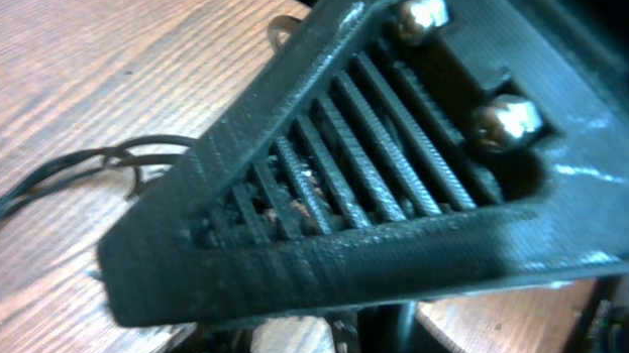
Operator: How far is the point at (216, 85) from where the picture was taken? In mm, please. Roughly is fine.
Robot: 306
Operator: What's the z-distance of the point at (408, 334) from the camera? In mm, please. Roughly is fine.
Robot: 62
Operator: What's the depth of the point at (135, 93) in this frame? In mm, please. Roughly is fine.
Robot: 286
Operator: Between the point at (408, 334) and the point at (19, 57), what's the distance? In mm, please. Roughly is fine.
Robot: 360
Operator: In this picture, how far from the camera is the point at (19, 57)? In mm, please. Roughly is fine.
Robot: 272
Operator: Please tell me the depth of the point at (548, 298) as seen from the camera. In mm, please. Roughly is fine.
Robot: 323
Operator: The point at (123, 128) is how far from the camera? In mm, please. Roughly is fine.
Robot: 275
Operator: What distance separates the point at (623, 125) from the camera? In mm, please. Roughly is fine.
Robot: 37
